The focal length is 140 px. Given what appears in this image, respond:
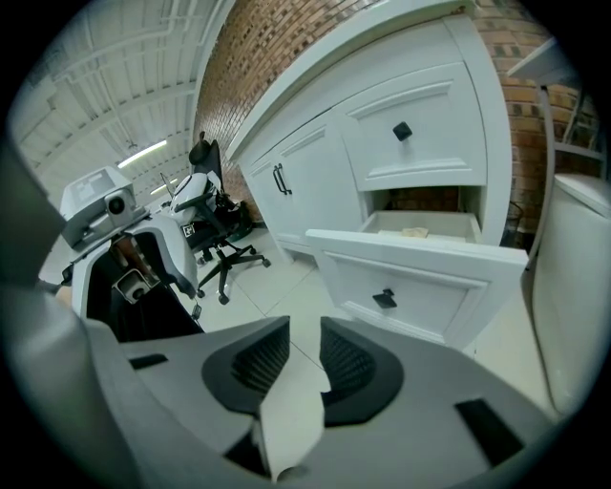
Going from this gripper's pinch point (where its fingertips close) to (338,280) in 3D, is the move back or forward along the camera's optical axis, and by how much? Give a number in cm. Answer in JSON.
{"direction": "forward", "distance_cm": 17.2}

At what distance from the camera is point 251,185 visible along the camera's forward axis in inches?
28.71

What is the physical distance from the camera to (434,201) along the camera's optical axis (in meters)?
0.532

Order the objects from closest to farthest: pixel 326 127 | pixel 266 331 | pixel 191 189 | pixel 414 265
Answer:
1. pixel 266 331
2. pixel 414 265
3. pixel 326 127
4. pixel 191 189

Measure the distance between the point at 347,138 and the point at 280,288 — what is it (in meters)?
0.769

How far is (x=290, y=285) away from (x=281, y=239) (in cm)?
27.2

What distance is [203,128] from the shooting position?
1681 millimetres

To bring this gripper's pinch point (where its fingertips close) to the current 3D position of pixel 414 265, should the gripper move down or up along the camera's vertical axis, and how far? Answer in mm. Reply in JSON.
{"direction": "up", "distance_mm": 28}

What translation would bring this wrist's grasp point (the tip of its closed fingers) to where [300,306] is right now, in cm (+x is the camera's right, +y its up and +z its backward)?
(-1.5, -24.2, -54.6)

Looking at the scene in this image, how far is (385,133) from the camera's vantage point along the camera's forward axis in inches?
8.88

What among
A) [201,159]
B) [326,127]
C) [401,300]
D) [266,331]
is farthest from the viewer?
[201,159]

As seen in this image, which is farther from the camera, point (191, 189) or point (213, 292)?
point (213, 292)

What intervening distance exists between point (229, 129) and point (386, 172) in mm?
1847

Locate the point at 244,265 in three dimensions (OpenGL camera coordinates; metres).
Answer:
(-0.542, -0.190, -1.239)

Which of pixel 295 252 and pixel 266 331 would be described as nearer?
pixel 266 331

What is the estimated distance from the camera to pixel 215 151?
80.8 cm

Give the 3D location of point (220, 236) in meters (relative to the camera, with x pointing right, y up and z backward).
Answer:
(-0.552, 0.050, -0.858)

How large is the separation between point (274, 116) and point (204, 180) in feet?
2.350

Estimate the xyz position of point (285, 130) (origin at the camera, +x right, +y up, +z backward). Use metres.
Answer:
(-0.059, 0.355, -0.379)

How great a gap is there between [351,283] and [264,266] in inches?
35.95

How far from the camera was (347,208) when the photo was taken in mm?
407

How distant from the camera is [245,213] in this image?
2.031 m

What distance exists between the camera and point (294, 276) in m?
0.863

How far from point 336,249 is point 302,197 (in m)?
0.351

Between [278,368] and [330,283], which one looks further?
[330,283]

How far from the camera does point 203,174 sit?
0.821 metres

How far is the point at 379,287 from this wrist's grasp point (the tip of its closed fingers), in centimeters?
16.3
